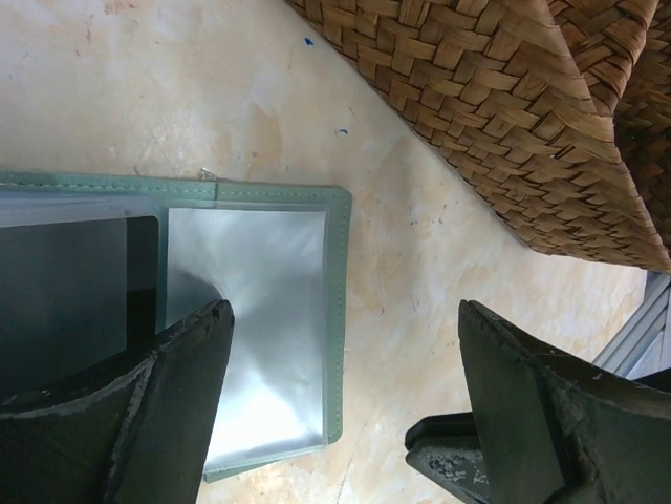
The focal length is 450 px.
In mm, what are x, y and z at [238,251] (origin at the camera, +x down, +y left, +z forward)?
(0, 33, 155)

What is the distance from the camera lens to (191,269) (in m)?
0.145

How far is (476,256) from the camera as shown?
0.255 metres

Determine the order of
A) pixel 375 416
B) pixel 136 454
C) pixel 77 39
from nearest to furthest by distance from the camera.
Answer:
1. pixel 136 454
2. pixel 77 39
3. pixel 375 416

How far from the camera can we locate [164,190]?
0.442ft

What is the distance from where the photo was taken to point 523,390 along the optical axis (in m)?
0.094

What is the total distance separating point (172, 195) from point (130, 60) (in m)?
0.038

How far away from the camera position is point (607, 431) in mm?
65

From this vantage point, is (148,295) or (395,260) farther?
(395,260)

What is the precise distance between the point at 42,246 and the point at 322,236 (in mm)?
94

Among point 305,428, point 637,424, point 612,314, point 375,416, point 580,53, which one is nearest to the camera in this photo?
point 637,424

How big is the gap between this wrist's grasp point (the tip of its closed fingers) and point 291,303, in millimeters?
32

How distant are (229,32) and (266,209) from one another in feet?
0.188

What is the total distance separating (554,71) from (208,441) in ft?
0.462

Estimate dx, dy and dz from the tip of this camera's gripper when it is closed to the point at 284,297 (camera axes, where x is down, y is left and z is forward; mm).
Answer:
(-2, 22, 23)

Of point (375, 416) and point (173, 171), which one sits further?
point (375, 416)

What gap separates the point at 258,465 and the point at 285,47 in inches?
6.21

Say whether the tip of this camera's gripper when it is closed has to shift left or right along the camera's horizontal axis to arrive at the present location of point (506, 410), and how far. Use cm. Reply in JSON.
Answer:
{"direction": "right", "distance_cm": 3.7}

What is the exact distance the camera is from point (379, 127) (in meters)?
0.188

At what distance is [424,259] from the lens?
0.225m

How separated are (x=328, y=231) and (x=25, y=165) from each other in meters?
0.101

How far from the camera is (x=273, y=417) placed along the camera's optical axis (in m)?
0.179

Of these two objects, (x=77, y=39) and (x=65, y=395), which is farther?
(x=77, y=39)

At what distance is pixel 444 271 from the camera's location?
238mm

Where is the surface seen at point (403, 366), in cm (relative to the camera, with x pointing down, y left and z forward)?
(5.9, -3.5, 23.2)

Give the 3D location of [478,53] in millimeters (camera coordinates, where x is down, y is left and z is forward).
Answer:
(-58, -42, 130)

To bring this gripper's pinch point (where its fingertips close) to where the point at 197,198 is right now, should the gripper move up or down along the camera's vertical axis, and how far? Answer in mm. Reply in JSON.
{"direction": "up", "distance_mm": 36}
